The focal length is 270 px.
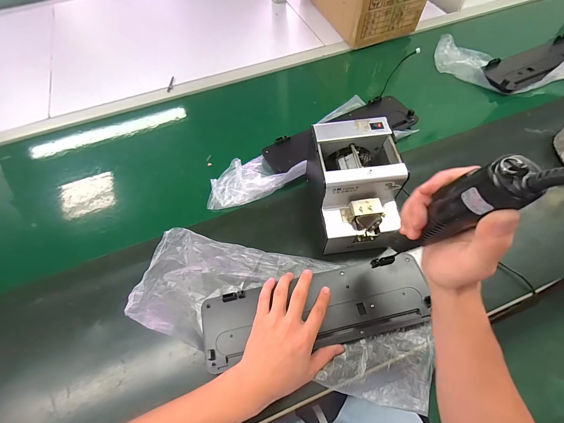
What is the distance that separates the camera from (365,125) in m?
0.443

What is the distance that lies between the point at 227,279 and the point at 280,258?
0.323 ft

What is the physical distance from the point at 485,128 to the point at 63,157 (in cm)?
130.7

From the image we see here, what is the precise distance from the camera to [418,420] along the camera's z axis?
1.592 feet

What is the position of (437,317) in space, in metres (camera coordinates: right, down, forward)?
(0.181, 0.123, 0.316)

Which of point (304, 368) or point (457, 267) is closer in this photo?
point (457, 267)

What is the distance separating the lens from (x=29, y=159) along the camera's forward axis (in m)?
0.822

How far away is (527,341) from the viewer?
98.5 centimetres

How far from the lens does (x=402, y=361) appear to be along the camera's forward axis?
15.90 inches

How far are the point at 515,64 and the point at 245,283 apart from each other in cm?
94.5

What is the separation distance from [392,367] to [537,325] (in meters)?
0.970

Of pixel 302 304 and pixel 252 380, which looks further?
pixel 302 304

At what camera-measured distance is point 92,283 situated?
458 millimetres

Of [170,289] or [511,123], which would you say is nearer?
[170,289]

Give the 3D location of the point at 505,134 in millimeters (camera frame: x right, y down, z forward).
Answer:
(518, -178, 637)

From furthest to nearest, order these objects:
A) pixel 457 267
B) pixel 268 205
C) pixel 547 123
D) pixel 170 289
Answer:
pixel 547 123
pixel 268 205
pixel 170 289
pixel 457 267

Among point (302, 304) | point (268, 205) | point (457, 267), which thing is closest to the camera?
point (457, 267)

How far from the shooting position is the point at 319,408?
19.93 inches

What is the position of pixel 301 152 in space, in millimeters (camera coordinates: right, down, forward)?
(42, -130, 601)

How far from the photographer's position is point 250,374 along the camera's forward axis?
34.5 centimetres

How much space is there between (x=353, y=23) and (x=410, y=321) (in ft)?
2.494

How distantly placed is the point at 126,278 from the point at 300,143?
0.433m

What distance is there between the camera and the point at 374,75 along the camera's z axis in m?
0.905
